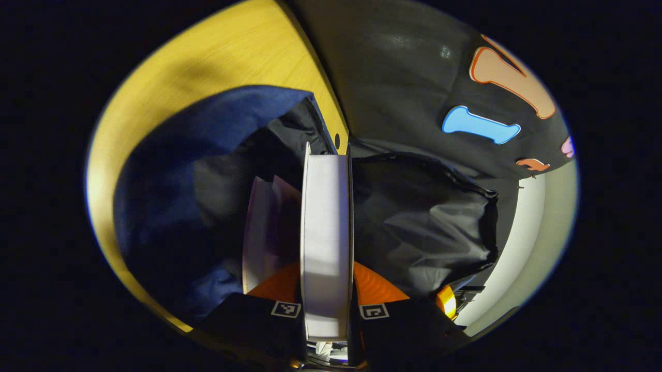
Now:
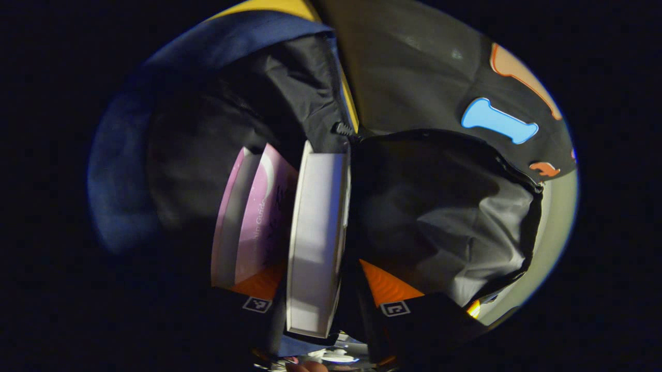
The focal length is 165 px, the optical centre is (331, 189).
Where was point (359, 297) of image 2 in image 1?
on the gripper
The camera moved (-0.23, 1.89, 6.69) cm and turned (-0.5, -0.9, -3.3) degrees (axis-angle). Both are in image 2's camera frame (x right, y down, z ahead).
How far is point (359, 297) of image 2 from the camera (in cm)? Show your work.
In image 1: it moves with the camera, so can't triangulate
Estimated depth ~ 7.9 cm
